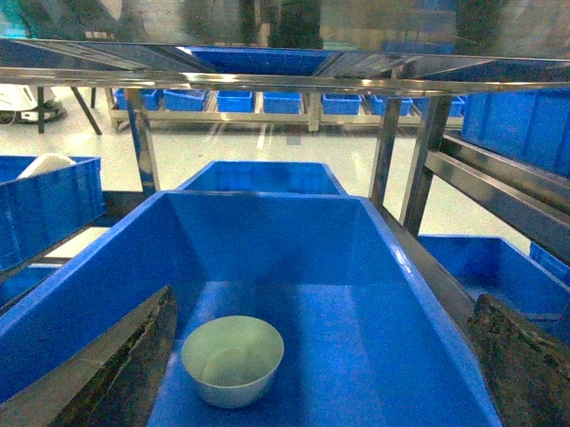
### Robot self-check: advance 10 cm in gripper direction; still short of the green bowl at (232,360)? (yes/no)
Yes

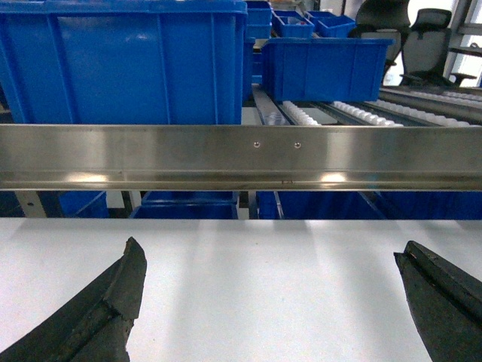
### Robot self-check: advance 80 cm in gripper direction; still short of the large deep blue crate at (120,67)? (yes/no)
No

